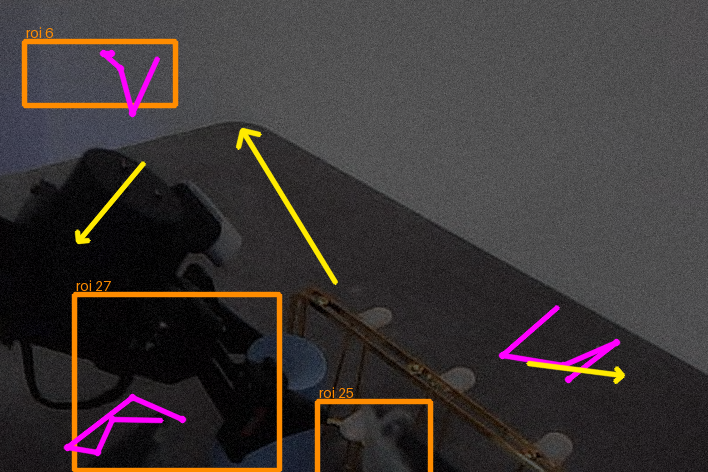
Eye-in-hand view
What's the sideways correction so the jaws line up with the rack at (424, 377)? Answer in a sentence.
I'd say 93 millimetres right.
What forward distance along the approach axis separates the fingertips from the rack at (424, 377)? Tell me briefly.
Approximately 367 millimetres.
